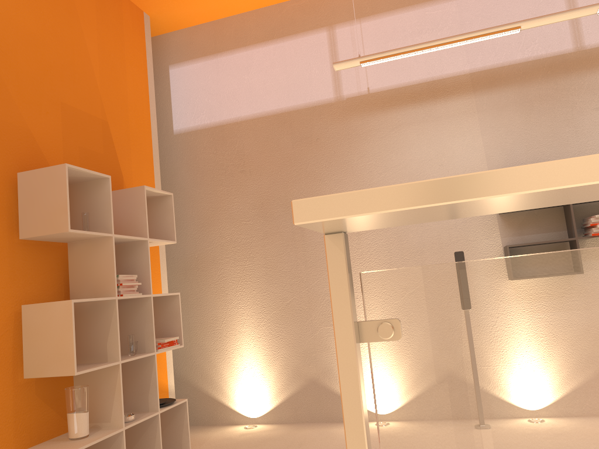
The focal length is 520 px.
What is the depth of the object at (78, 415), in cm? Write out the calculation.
Endpoints: (76, 386), (78, 438)
Actual span ≈ 31.0 cm
Span in the image = √((78 − 76)² + (438 − 386)²) = 52 px
Distance = focal length × actual span ÷ span in the image = 520 × 31.0 ÷ 52 = 310.0 cm
